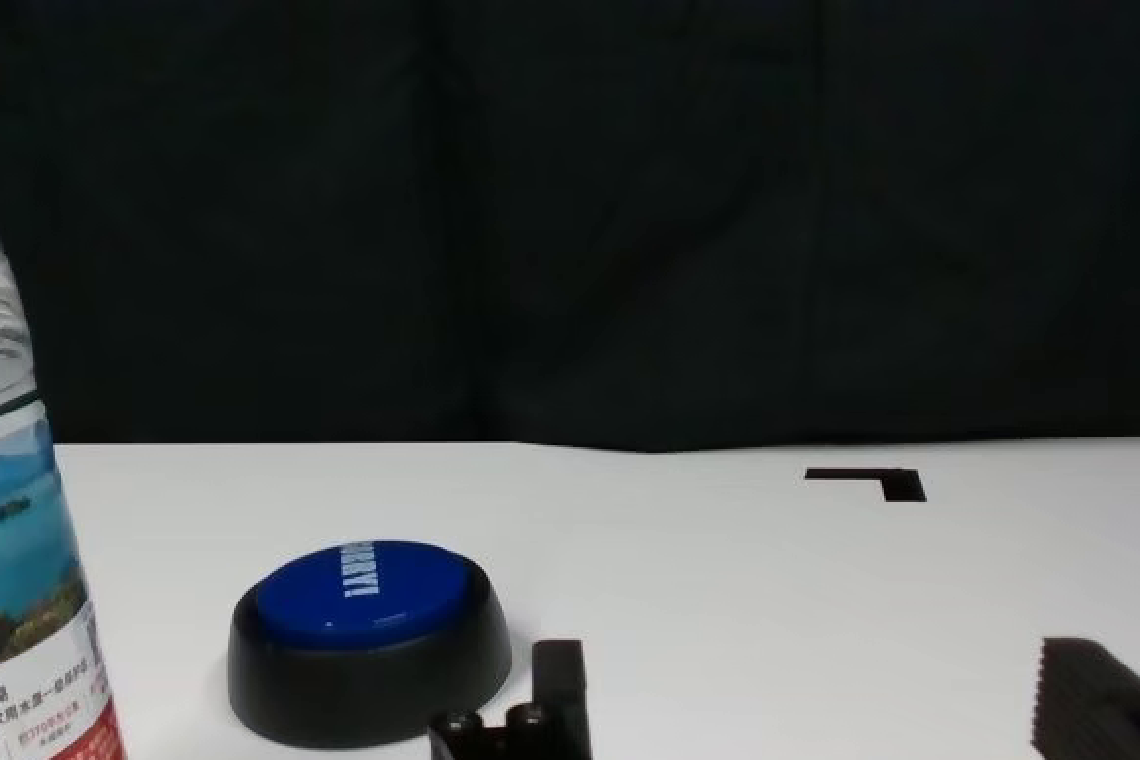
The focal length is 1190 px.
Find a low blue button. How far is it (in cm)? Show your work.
Position in the image: (369, 634)
Opposite edges: (229, 645), (510, 645)
Size in pixels = 510 - 229 = 281 px
True size ~ 8.4 cm
Distance = focal length * true size / size in pixels = 1190 * 8.4 / 281 = 35.6 cm
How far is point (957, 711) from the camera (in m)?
0.334
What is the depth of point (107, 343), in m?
0.616
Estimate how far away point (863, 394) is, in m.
0.541
